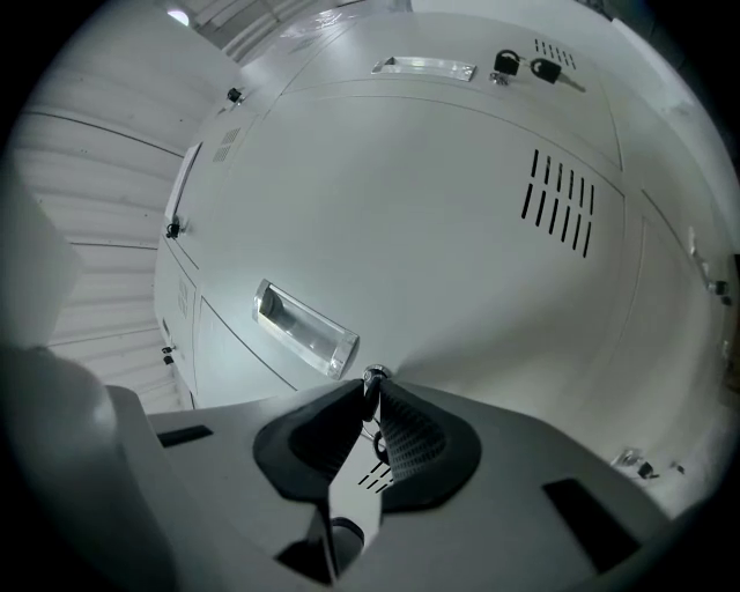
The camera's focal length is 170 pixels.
The spot at pixel column 507, row 170 lies at roughly 3.4 inches from the camera.
From where the picture was taken, the spot at pixel column 312, row 347 is about 5.3 inches away.
The distance between the lens and the spot at pixel column 238, row 335 is 6.8 inches.
The camera is separated from the spot at pixel column 361, row 356 by 4.8 inches.
